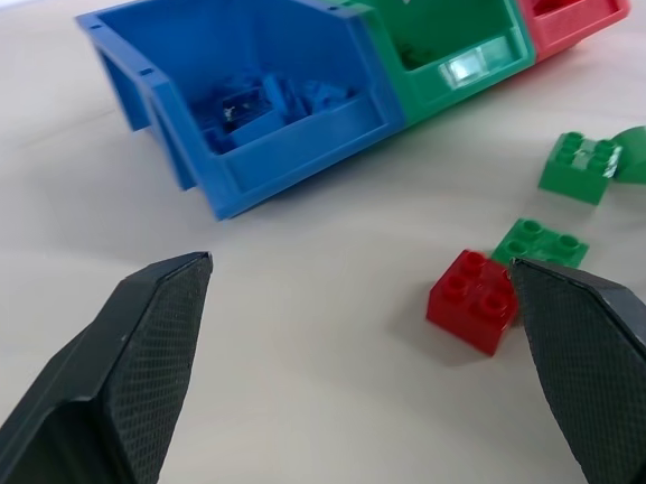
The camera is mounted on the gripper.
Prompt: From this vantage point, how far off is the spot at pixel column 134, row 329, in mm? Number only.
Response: 65

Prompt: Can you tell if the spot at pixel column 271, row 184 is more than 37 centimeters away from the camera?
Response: No

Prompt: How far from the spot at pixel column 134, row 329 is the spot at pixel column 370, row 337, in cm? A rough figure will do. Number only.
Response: 14

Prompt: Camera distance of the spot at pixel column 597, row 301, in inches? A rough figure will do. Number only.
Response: 3

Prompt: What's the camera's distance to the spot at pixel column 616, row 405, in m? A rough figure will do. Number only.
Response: 0.07

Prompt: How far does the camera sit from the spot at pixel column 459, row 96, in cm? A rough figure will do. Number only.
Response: 27

